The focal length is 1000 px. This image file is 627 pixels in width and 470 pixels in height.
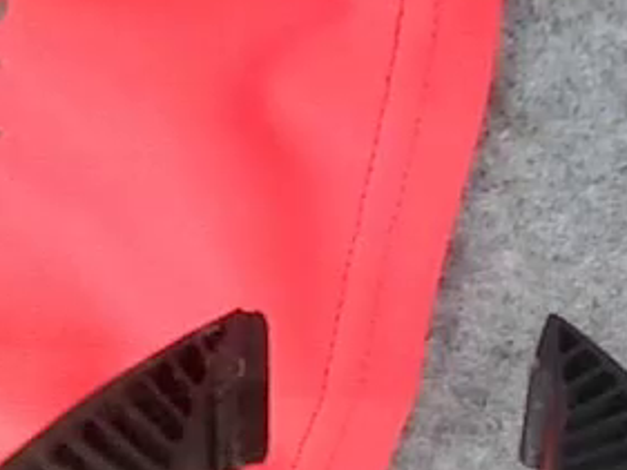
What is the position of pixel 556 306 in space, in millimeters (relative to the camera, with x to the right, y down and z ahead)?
(48, 14, 196)

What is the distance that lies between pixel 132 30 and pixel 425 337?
0.263 ft

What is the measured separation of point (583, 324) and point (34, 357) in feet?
0.344

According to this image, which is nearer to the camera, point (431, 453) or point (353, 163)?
point (353, 163)

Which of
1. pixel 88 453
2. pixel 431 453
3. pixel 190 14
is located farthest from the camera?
pixel 431 453

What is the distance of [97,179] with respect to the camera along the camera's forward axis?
0.178 meters

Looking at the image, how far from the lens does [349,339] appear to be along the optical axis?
0.193m

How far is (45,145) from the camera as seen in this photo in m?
0.174

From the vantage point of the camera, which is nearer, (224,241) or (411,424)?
(224,241)

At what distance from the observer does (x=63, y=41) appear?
16.6 cm

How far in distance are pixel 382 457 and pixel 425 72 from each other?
0.265 feet

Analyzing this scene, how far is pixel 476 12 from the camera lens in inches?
6.53

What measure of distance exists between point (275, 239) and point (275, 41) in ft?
0.118

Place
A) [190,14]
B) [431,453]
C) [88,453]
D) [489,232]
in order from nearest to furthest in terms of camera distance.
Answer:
[88,453] < [190,14] < [489,232] < [431,453]

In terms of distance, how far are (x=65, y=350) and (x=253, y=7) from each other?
0.072 m

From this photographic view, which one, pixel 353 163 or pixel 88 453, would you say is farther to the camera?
pixel 353 163

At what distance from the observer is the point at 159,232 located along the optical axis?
182 mm

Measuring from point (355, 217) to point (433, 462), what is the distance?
2.42 inches

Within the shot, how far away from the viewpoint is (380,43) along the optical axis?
0.169m

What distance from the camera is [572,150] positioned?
0.598 ft

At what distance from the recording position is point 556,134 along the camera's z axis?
7.13 inches

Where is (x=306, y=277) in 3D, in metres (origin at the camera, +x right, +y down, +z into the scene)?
(-0.001, 0.008, 0.186)

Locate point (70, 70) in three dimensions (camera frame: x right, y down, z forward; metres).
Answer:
(-0.040, -0.028, 0.167)
